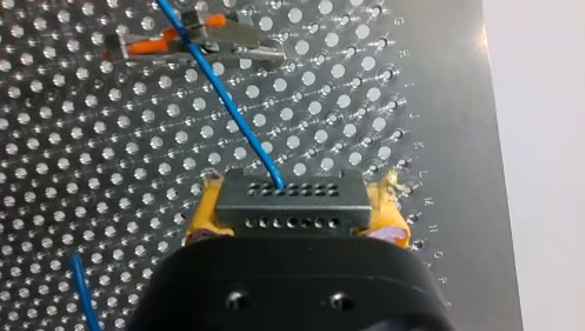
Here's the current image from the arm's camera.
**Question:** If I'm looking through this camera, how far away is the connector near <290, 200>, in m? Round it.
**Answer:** Roughly 0.12m.

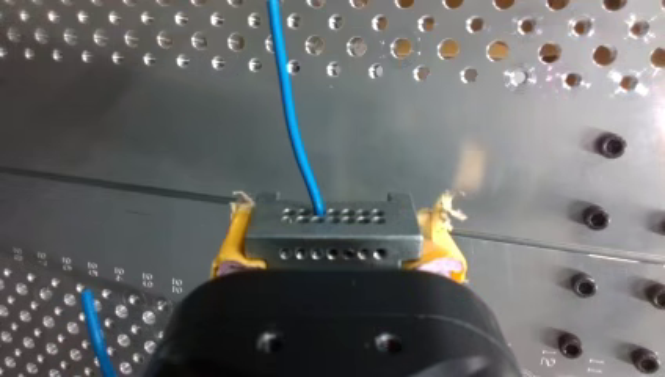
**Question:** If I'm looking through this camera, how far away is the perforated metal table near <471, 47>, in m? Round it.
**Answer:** Roughly 0.20m.

